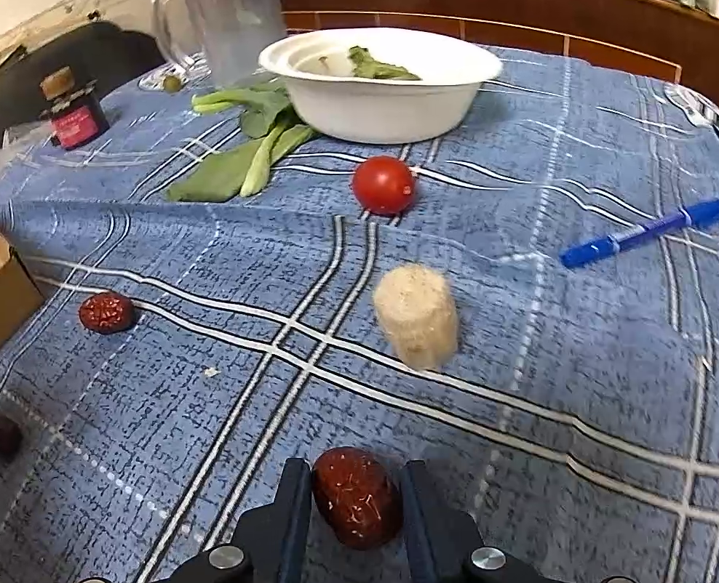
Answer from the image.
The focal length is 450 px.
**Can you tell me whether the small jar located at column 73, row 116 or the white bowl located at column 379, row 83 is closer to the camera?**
the white bowl

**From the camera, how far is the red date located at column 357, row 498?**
10 centimetres

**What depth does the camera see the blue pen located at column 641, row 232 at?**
19 centimetres

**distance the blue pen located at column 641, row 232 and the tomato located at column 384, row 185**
13 centimetres

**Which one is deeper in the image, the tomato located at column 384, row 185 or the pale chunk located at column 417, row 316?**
the tomato

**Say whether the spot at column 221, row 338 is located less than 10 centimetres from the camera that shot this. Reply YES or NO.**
NO

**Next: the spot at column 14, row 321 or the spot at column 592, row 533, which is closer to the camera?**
the spot at column 592, row 533

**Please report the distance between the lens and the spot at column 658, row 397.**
13 centimetres

